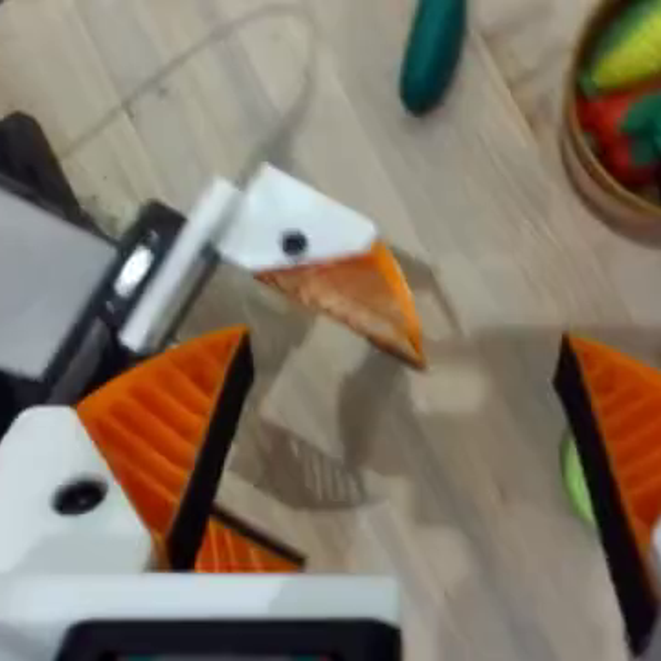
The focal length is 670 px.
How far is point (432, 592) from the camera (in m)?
0.435
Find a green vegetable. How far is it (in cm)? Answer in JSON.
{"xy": [428, 70], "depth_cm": 39.7}
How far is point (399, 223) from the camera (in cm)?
43.3
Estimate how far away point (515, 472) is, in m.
0.426
